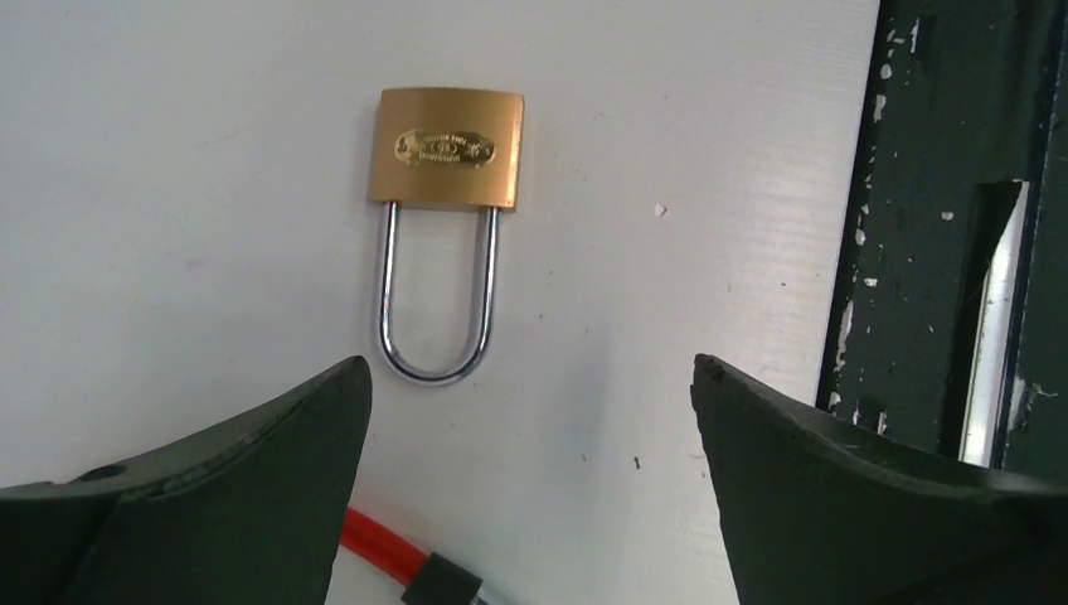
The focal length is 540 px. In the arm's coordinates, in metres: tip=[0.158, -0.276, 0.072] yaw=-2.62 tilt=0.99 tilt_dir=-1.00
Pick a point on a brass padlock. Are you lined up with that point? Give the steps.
Brass padlock: pixel (450, 129)
Going straight down, the gripper lands at: (544, 366)
Offset right in the image: about -0.035 m
Offset up in the image: about 0.090 m
Image right, in the arm's axes = (cos(yaw), sin(yaw)) = (cos(-2.62), sin(-2.62)) = (-0.867, -0.498)
Image up, in the arm's axes = (-sin(yaw), cos(yaw)) = (0.498, -0.867)
Move = offset right * image right + offset up * image up = -0.035 * (-0.867, -0.498) + 0.090 * (0.498, -0.867) = (0.075, -0.061) m
Target = tip + move = (0.158, -0.276) + (0.075, -0.061) = (0.233, -0.337) m
Distance to move = sqrt(0.075^2 + (-0.061)^2) = 0.097 m
Lined up (within 0.02 m)? 0.097 >= 0.02, so no
